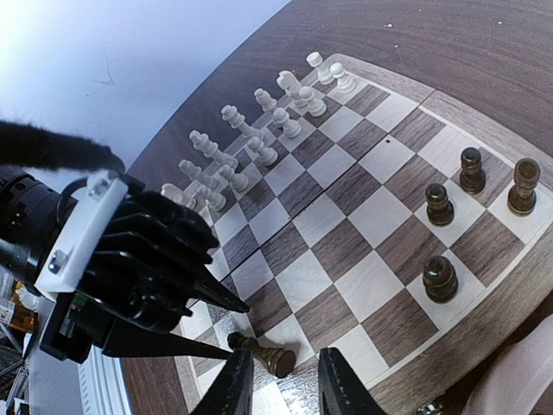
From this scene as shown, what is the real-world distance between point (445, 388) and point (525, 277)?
6.4 cm

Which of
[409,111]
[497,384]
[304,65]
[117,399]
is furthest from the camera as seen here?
[304,65]

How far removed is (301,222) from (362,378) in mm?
109

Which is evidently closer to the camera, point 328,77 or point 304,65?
point 328,77

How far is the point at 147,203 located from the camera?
0.139 metres

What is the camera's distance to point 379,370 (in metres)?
0.124

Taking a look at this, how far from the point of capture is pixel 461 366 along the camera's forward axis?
0.337 feet

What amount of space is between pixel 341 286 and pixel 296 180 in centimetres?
9.3

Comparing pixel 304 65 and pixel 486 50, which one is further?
pixel 304 65

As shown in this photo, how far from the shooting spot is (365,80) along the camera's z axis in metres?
0.235

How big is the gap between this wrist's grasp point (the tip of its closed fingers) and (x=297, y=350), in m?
0.070

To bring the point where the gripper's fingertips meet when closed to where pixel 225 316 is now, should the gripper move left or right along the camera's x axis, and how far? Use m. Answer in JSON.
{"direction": "left", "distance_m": 0.041}

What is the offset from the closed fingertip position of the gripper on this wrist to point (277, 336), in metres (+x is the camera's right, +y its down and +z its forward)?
(-0.003, 0.025, 0.074)

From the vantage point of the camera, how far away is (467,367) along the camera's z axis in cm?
10.1

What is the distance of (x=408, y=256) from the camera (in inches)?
5.74

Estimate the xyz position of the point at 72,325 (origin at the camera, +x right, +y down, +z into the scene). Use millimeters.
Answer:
(-100, 58, 108)

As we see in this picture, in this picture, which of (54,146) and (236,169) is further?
(54,146)

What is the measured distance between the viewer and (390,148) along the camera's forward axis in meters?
0.186

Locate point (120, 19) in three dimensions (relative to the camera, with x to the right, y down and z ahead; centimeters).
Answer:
(-33.3, -38.6, 46.2)

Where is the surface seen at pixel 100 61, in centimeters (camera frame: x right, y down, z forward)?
(-38.1, -30.3, 48.8)

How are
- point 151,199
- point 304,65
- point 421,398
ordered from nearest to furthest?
point 421,398 < point 151,199 < point 304,65

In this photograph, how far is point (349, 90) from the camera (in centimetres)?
23.7

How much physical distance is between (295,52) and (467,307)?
1.315 feet

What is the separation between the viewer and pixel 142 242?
13.2 cm

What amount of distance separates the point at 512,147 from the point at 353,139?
0.372 feet

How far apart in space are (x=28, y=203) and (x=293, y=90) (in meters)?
0.226

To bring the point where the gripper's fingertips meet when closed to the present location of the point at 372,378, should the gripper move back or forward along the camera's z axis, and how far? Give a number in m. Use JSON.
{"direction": "forward", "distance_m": 0.032}
